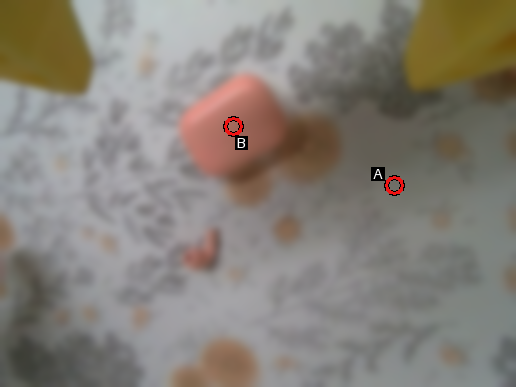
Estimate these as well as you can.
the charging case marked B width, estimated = 0.058 m
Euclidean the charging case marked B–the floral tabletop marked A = 0.099 m
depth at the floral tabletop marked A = 0.182 m
